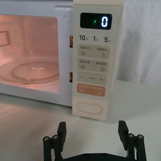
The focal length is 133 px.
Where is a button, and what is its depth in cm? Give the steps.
Position in the image: (91, 108)
Opposite edges: (77, 105), (102, 110)
Span in pixels = √((102 − 77)² + (110 − 105)²) = 25 px
Real span ≈ 5.7 cm
Depth = focal length × real span ÷ span in pixels = 133 × 5.7 ÷ 25 = 30.3 cm
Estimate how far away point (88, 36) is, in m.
0.229
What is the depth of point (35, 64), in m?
0.495
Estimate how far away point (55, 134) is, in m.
0.273
